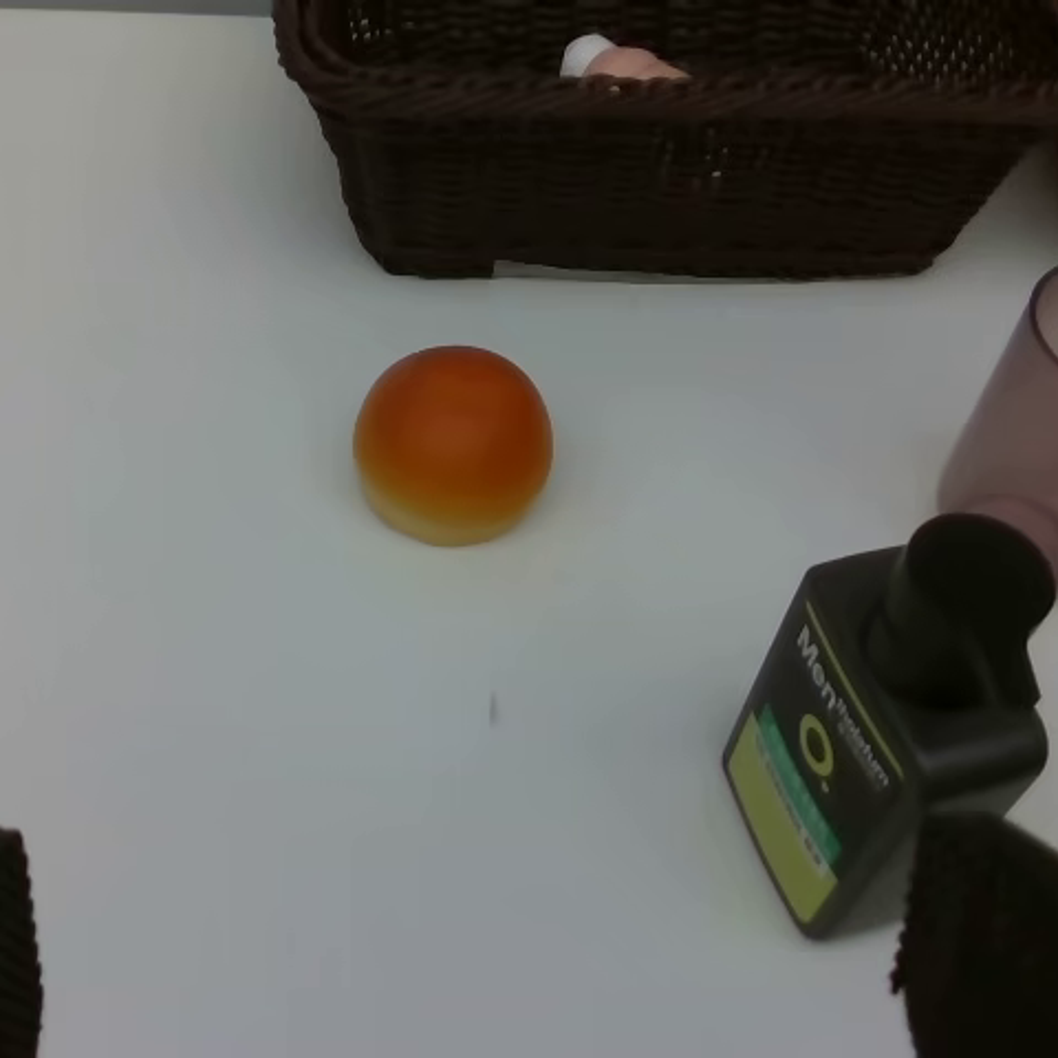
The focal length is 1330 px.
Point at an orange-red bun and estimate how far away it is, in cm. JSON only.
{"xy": [452, 441], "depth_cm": 42.1}
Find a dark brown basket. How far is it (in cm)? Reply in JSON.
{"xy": [441, 186], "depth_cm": 47.6}
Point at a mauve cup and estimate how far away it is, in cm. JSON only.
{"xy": [1045, 422], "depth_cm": 39.2}
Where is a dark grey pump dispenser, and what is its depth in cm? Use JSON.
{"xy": [891, 757], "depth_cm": 30.8}
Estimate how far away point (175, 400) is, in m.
0.487
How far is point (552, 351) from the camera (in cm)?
51.0
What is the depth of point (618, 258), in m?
0.513
